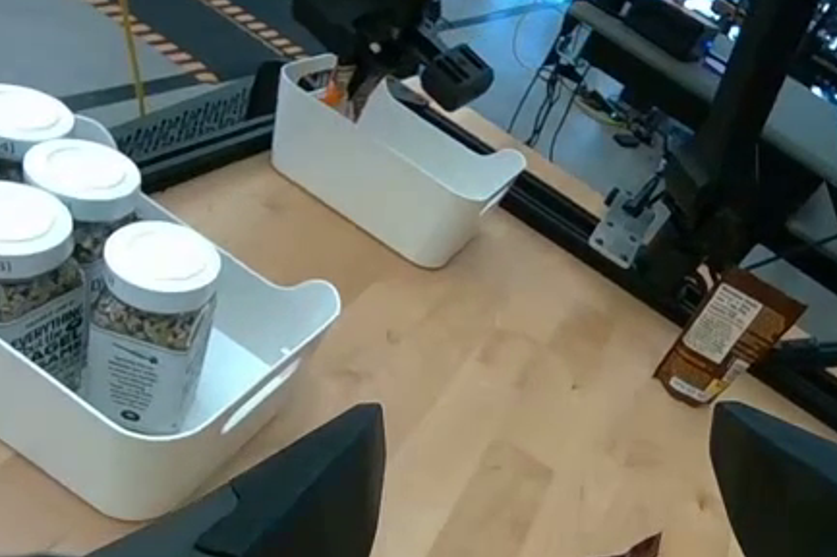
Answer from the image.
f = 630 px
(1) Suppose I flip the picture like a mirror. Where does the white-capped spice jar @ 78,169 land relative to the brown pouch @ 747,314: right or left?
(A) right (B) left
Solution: (A) right
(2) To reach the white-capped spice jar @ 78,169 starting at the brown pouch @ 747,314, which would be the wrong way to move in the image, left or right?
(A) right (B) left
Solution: (A) right
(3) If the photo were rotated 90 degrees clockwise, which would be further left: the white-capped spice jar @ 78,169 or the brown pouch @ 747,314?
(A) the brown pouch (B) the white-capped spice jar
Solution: (A) the brown pouch
